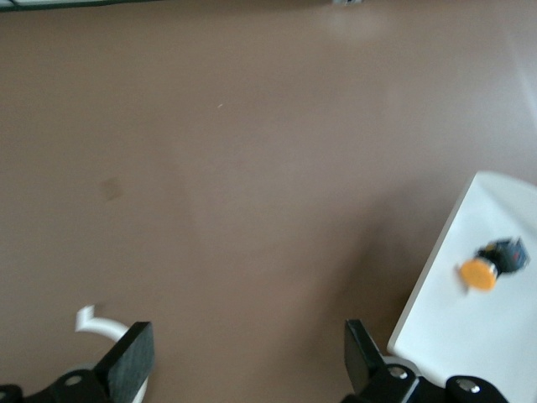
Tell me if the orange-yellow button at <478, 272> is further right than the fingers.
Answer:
Yes.
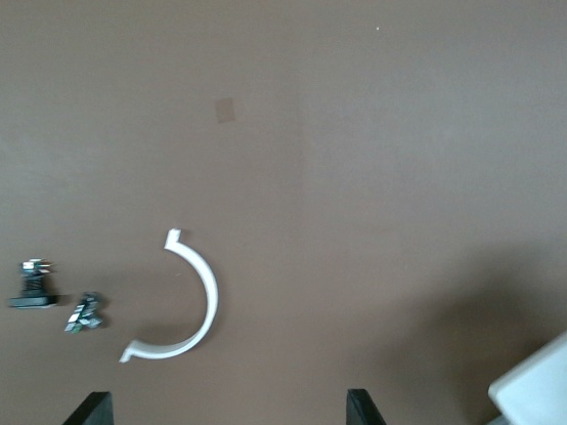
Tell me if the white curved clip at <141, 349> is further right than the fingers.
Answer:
No.
